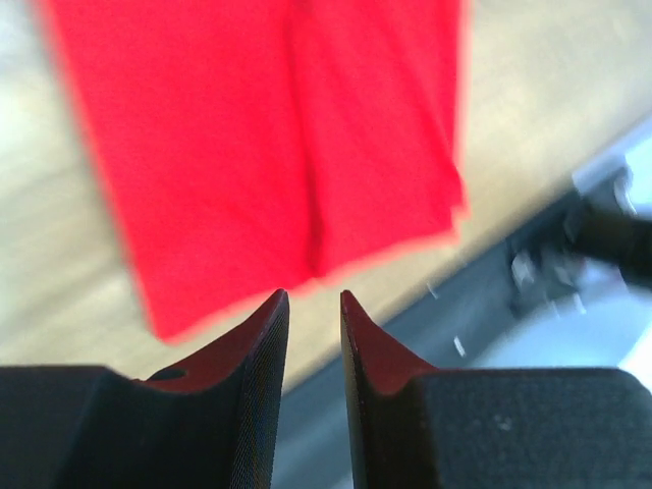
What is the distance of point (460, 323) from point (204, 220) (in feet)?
0.835

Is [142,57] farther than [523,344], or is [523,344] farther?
[523,344]

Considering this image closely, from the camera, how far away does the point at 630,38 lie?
36.5cm

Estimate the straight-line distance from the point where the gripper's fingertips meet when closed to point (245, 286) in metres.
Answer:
0.090

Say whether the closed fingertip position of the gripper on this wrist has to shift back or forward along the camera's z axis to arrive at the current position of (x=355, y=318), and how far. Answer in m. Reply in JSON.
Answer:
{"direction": "back", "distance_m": 0.038}

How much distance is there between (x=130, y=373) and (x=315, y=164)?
152mm

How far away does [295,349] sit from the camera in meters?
0.268

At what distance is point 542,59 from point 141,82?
0.295 metres

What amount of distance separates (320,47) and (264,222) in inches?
3.85

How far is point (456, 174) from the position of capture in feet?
0.960

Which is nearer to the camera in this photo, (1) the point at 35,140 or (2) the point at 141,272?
(1) the point at 35,140

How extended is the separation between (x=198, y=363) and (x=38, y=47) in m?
0.149

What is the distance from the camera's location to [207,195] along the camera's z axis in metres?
0.201

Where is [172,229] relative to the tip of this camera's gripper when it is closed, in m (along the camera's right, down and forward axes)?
(-0.071, -0.028, 0.048)

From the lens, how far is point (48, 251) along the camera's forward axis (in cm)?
17.4

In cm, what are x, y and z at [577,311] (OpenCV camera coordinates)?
(30.3, 7.5, 48.2)

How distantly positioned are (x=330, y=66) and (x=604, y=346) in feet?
1.909

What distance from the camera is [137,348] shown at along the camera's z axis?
0.209m

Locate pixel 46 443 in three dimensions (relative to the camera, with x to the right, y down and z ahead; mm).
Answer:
(-22, 15, 30)

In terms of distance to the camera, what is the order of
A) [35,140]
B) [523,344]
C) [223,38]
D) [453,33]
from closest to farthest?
[35,140] → [223,38] → [453,33] → [523,344]

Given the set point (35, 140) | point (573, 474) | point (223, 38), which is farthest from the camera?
point (223, 38)

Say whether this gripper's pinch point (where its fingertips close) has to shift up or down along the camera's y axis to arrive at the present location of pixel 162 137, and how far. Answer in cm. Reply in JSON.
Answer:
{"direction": "up", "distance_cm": 7.0}

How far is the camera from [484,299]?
1.207ft

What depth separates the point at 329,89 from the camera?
21.9 centimetres

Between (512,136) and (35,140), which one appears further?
(512,136)

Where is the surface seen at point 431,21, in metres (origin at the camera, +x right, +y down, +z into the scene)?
(0.063, -0.139, 0.242)

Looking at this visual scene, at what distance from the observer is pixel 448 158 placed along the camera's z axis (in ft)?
0.930
